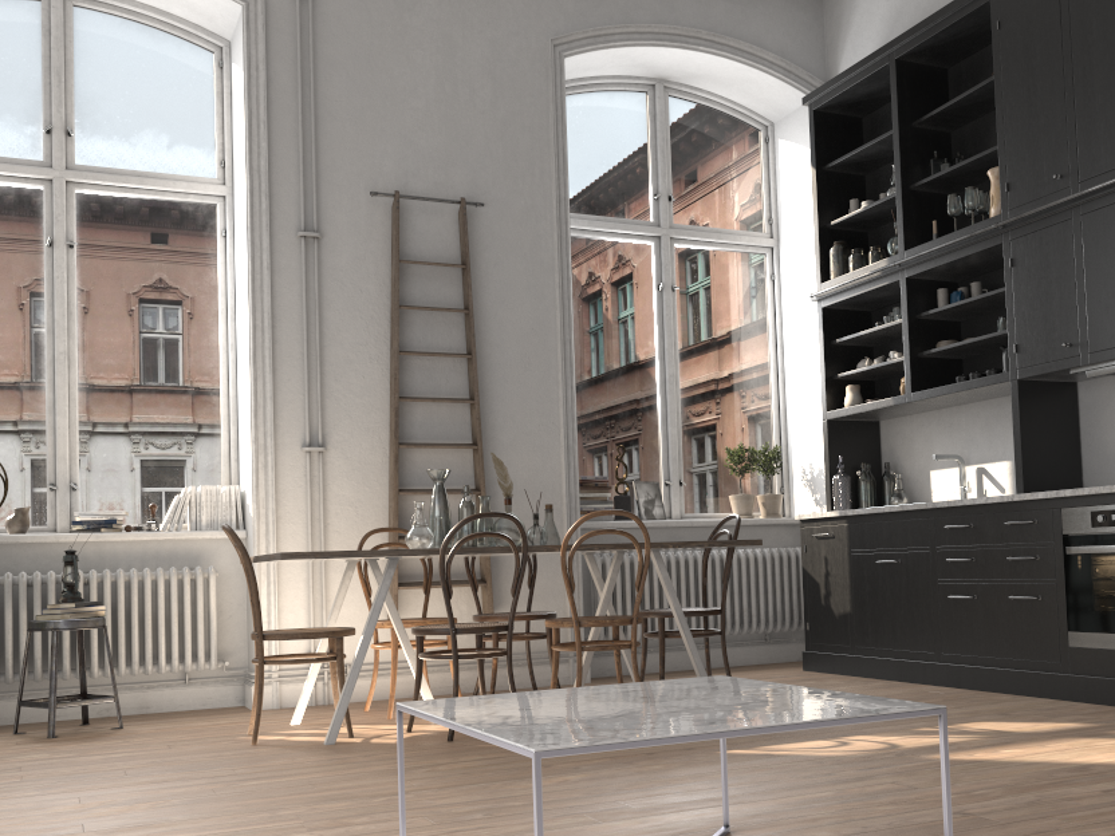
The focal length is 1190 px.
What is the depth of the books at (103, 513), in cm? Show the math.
Endpoints: (72, 514), (128, 514)
Physical span ~ 28.9 cm
Span in pixels = 128 - 72 = 56 px
Depth = focal length * physical span / span in pixels = 1190 * 28.9 / 56 = 614.1 cm
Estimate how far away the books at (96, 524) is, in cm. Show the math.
Endpoints: (71, 525), (121, 523)
Physical span ~ 25.9 cm
Span in pixels = sqrt((121 - 71)**2 + (525 - 523)**2) = 50 px
Depth = focal length * physical span / span in pixels = 1190 * 25.9 / 50 = 616.4 cm
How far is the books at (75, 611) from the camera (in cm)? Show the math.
Endpoints: (36, 615), (106, 614)
Physical span ~ 33.1 cm
Span in pixels = sqrt((106 - 36)**2 + (615 - 614)**2) = 70 px
Depth = focal length * physical span / span in pixels = 1190 * 33.1 / 70 = 562.7 cm
